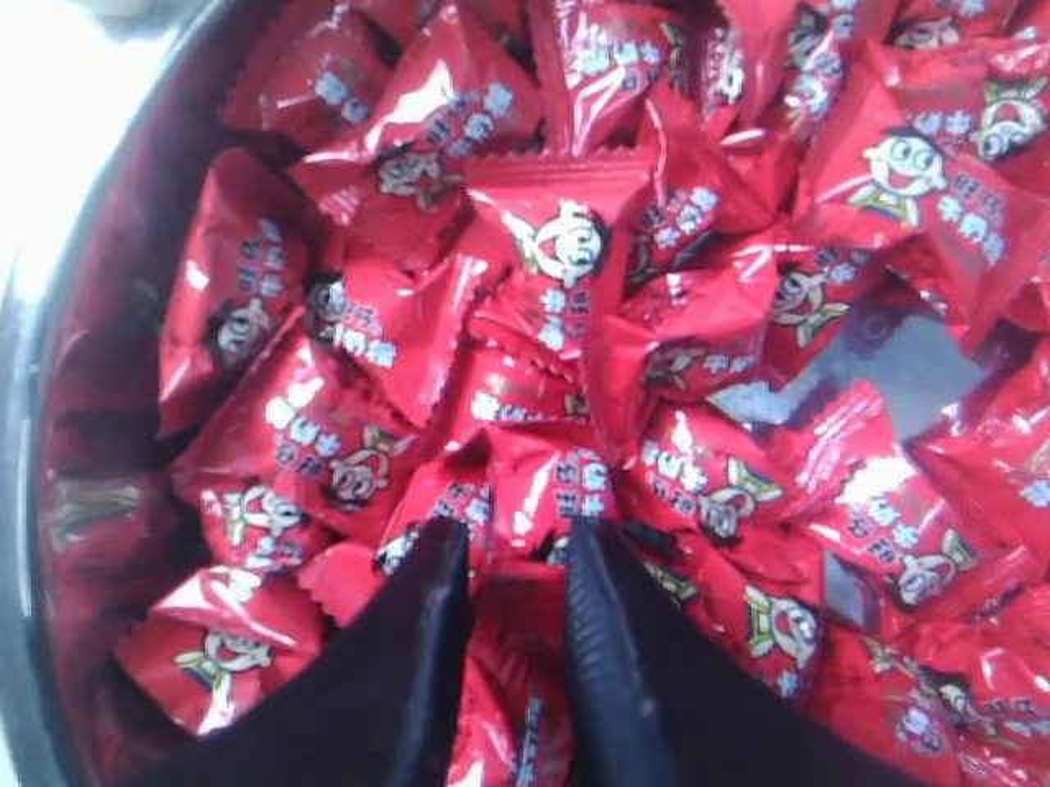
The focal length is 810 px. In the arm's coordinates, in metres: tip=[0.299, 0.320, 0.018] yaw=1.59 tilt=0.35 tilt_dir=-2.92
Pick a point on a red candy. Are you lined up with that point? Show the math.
Red candy: at (246, 254)
Where the gripper would land: (520, 565)
Gap right in the picture ≈ -0.046 m
Gap up in the picture ≈ 0.048 m
Picture right, in the arm's axes = (cos(yaw), sin(yaw)) = (cos(1.59), sin(1.59)) = (-0.019, 1.000)
Picture up, in the arm's axes = (-sin(yaw), cos(yaw)) = (-1.000, -0.019)
Move = gap right * picture right + gap up * picture up = -0.046 * (-0.019, 1.000) + 0.048 * (-1.000, -0.019) = (-0.047, -0.047) m
Goal = tip + move = (0.299, 0.320) + (-0.047, -0.047) = (0.252, 0.273) m
Length of the move = sqrt((-0.047)^2 + (-0.047)^2) = 0.066 m
Lined up (within 0.02 m)? 0.066 >= 0.02, so no
